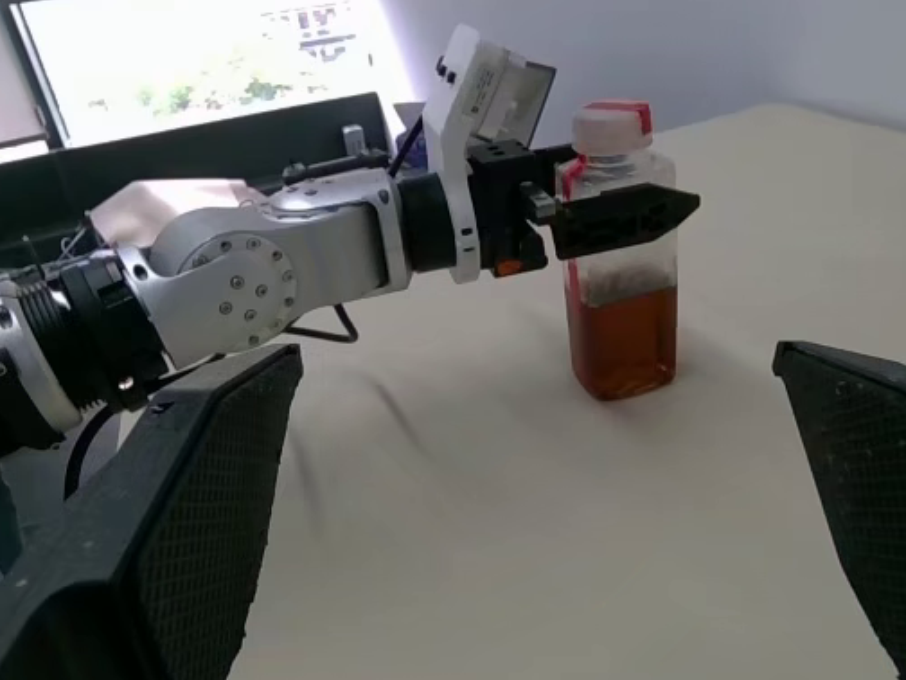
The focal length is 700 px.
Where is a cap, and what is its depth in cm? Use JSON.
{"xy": [606, 126], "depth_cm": 34.1}
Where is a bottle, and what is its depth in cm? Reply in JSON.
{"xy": [617, 290], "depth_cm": 37.1}
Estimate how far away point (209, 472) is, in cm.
7.0
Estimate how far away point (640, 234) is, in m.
0.337
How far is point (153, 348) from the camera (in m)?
0.299
